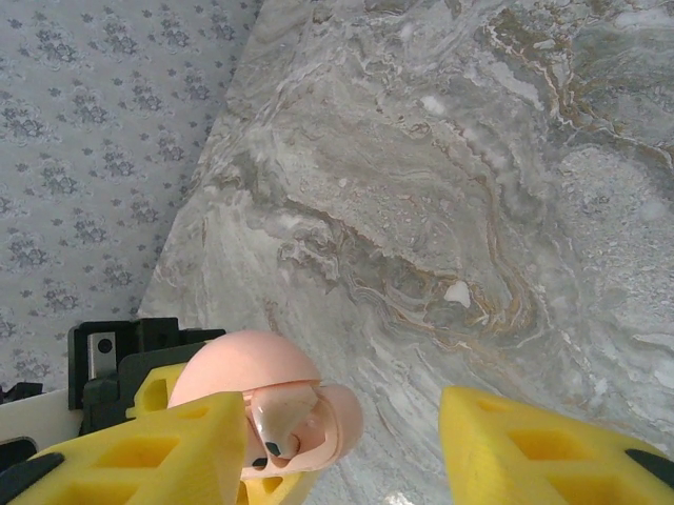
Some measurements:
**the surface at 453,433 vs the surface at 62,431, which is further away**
The surface at 62,431

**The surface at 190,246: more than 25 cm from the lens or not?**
Yep

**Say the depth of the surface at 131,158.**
66.2 cm

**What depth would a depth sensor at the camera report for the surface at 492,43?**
34.8 cm

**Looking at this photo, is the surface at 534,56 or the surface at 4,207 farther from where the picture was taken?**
The surface at 4,207

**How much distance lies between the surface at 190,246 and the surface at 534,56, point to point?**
49.6 cm

